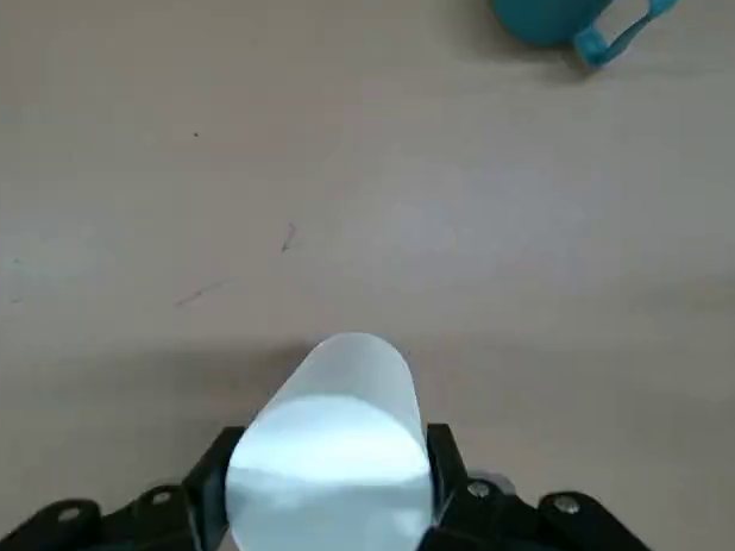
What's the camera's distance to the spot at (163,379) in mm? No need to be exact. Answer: 312 mm
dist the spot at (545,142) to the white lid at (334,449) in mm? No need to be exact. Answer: 268 mm
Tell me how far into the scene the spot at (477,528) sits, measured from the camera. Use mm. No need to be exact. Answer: 90 mm
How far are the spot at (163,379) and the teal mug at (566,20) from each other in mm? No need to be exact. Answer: 346 mm
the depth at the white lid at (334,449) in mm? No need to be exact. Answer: 117 mm
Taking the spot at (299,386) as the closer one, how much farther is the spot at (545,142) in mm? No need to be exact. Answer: 176 mm
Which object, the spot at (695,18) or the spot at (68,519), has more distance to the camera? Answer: the spot at (695,18)
